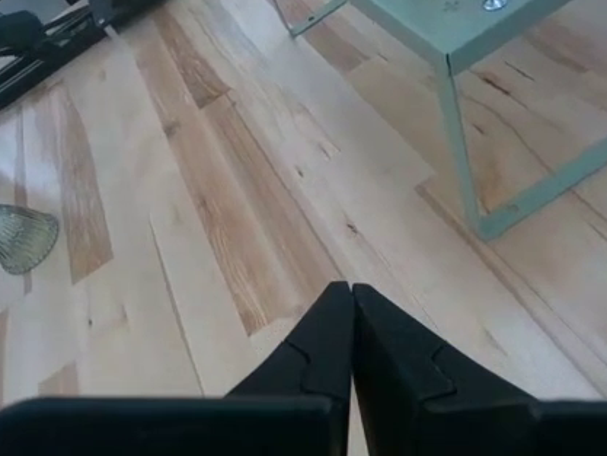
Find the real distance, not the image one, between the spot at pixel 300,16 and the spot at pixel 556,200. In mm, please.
about 340mm

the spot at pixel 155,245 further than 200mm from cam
yes

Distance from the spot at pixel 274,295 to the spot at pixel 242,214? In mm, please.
about 83mm

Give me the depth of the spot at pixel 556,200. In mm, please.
about 290mm

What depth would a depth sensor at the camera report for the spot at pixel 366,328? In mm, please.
about 82mm

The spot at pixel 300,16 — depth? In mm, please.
about 504mm

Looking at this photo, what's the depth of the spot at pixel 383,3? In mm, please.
about 211mm

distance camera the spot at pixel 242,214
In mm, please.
about 386mm

